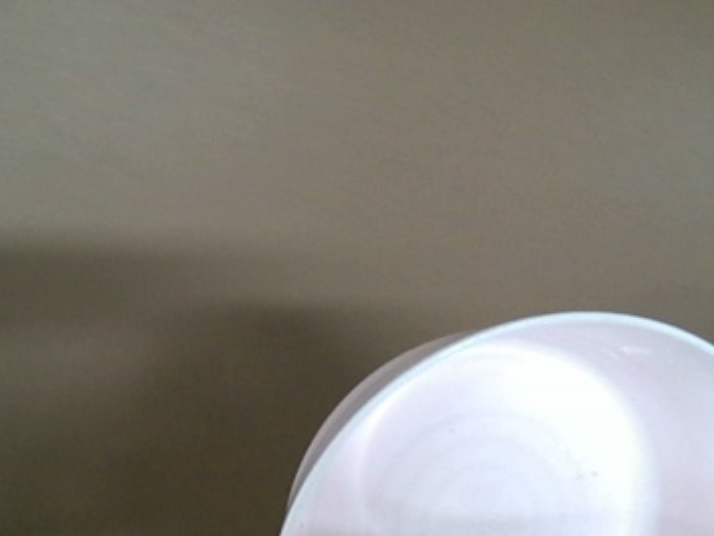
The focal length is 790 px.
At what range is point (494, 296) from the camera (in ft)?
1.097

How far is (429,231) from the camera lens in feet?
1.044

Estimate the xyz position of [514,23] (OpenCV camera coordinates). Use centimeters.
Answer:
(6.2, -9.7, 31.7)

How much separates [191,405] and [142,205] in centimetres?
7.8

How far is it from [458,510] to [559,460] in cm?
2.8

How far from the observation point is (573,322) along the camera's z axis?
15.3 cm

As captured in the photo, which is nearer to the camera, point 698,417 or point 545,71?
point 698,417

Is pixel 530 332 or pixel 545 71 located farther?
pixel 545 71

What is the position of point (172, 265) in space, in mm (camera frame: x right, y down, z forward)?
(-67, -1, 282)

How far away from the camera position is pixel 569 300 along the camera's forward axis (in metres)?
0.349

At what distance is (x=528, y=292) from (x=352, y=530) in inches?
7.05

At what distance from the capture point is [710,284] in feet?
1.239

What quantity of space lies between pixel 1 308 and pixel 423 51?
0.181m

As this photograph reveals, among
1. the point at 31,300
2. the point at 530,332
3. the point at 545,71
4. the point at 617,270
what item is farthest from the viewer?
the point at 617,270

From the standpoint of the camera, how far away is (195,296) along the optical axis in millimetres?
287

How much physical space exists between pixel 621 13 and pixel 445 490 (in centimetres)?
23.3

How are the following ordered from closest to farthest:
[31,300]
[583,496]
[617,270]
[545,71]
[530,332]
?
[530,332] < [583,496] < [31,300] < [545,71] < [617,270]

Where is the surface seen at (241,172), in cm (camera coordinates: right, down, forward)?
(-4.2, -3.4, 28.6)

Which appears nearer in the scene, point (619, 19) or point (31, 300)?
point (31, 300)

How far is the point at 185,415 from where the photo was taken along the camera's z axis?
0.293 meters

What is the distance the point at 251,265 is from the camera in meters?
0.293

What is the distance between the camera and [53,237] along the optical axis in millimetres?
265

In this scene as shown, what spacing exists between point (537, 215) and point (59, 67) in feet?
0.643
